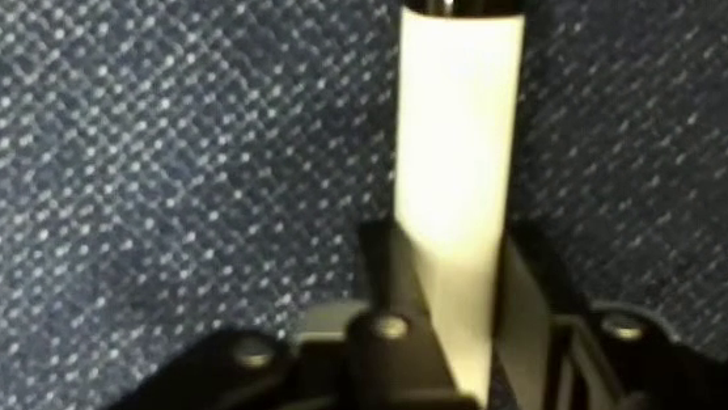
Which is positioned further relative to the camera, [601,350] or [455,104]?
[455,104]

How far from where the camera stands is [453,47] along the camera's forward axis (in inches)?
5.79

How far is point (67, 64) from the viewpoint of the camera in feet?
0.499

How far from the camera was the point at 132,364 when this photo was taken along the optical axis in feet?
0.568

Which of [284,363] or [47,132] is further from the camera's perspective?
[47,132]

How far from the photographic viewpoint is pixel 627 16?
0.161m

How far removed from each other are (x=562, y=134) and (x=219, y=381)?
81 millimetres

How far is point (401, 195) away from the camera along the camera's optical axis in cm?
16.1

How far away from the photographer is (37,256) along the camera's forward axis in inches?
6.44

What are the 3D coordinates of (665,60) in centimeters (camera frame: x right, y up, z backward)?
(5.0, 2.4, -16.5)

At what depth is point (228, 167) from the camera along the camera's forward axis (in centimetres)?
16.1

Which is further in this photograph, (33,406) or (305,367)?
(33,406)

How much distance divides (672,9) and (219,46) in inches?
2.91

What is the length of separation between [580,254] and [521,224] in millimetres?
14

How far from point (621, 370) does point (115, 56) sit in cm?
8.9

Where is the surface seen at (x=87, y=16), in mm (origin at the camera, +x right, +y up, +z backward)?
(-44, 30, -150)

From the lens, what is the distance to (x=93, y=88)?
0.154m

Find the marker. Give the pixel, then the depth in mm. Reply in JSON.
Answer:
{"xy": [458, 115], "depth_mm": 151}
